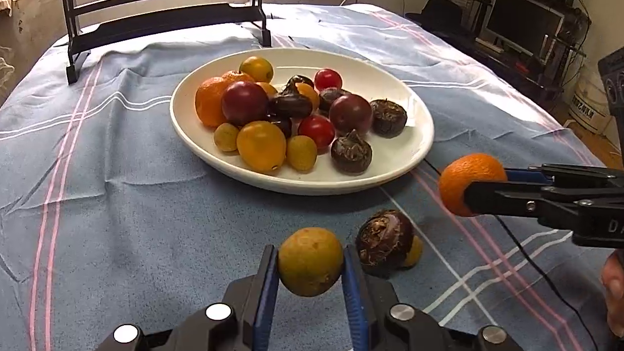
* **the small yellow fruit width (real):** 2.5 cm
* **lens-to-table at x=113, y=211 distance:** 19.1 cm
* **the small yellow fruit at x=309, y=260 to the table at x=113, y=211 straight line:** 16.5 cm
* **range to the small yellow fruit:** 11.0 cm
